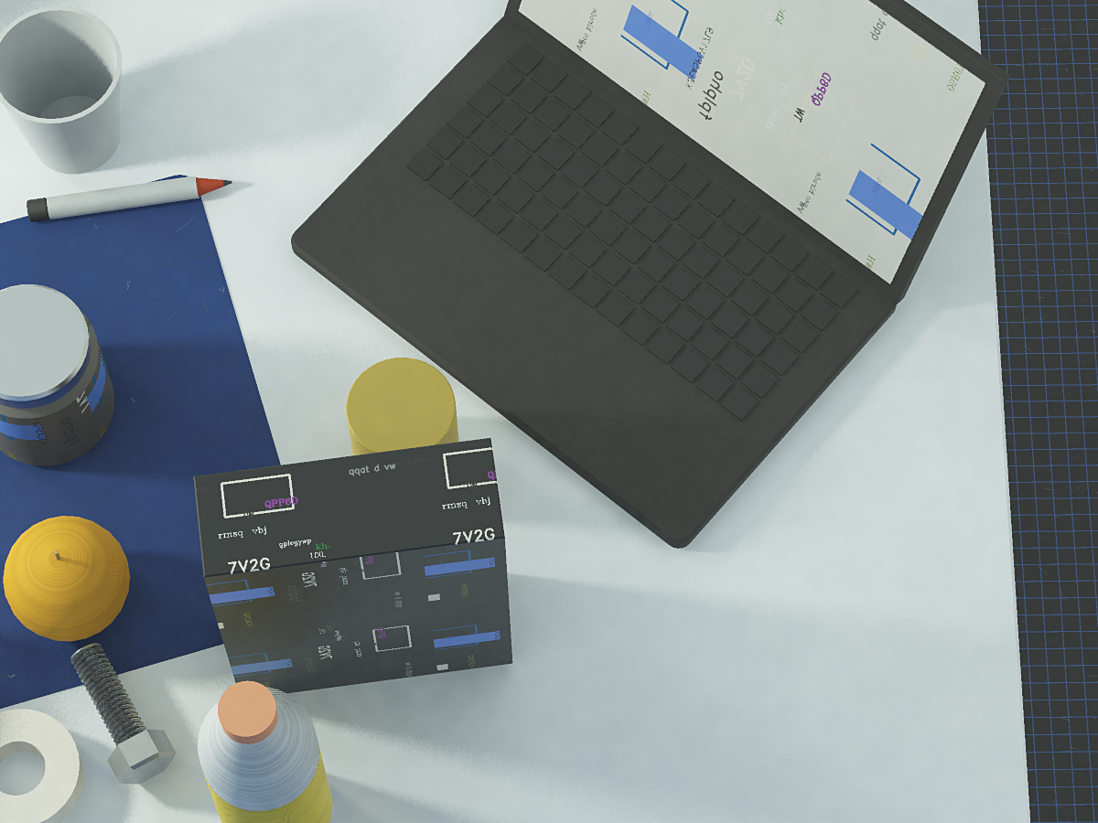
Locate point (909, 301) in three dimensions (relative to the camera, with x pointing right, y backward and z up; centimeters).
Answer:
(21.7, -203.5, 6.6)

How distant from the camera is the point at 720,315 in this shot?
2.02 m

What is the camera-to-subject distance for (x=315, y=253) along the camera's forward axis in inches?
80.24

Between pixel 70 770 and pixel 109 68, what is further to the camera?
pixel 109 68

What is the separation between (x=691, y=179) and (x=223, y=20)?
0.31 meters

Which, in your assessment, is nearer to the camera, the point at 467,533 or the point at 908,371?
the point at 467,533

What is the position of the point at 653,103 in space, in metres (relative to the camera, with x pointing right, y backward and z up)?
(0.064, -2.061, 0.188)

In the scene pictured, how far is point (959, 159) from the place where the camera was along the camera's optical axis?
1.93 meters

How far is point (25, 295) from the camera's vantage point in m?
1.93

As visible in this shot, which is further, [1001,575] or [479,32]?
[479,32]

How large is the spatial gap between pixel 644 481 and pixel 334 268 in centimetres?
23.2

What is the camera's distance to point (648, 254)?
6.679ft

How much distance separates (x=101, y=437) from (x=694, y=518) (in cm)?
35.4

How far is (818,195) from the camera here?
2.02 m

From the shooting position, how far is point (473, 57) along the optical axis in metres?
2.09

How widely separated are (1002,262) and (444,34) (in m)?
0.75

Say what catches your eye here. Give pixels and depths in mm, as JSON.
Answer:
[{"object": "bottle", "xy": [263, 758], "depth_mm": 1756}, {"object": "laptop", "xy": [662, 223], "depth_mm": 2043}]

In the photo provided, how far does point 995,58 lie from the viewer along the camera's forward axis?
2.79 metres
